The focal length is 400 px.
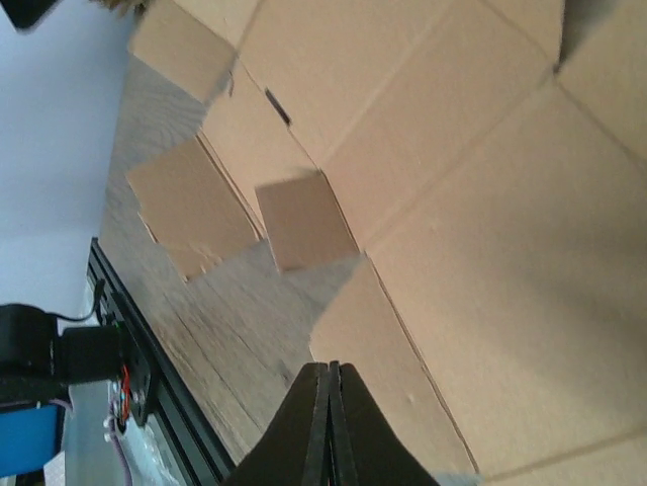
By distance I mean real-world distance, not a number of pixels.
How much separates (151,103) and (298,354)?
0.392 m

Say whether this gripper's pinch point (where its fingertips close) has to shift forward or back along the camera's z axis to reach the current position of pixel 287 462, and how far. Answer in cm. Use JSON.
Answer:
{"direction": "back", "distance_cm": 4.2}

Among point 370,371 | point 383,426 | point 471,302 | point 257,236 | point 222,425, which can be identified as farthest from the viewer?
point 222,425

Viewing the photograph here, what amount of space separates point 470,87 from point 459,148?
0.024 m

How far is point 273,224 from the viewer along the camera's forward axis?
7.63 inches

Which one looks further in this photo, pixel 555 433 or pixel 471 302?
pixel 471 302

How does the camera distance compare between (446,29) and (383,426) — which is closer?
(383,426)

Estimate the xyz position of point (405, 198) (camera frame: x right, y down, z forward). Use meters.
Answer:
(0.037, -0.020, 0.175)

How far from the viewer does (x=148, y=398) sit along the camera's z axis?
15.20 inches

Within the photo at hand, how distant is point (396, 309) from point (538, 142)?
0.283 ft

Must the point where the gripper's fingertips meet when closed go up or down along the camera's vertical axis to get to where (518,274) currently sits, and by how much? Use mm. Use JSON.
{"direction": "up", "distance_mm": 23}

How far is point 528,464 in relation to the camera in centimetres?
13.0

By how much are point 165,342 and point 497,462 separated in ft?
1.074

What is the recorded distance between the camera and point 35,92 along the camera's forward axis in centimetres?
57.3

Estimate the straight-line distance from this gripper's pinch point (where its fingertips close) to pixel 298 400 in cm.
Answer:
2.6

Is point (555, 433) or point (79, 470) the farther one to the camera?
point (79, 470)

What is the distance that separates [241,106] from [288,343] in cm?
16.0

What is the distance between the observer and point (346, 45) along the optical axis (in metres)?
0.212

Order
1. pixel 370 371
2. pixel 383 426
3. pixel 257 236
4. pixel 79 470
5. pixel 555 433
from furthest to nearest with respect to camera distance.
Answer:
pixel 79 470 > pixel 257 236 > pixel 370 371 > pixel 555 433 > pixel 383 426

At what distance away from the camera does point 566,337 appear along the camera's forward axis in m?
0.124

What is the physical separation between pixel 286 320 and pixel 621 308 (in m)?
0.166

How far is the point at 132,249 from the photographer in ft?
1.599

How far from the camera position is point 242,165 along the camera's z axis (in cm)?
27.9

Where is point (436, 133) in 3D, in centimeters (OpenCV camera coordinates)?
(4.8, -4.6, 16.6)

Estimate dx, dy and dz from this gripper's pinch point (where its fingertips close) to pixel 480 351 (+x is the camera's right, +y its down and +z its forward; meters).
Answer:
(0.057, 0.006, 0.050)

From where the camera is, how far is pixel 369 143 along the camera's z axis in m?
0.194

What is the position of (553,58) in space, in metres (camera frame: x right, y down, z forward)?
(0.079, -0.063, 0.133)
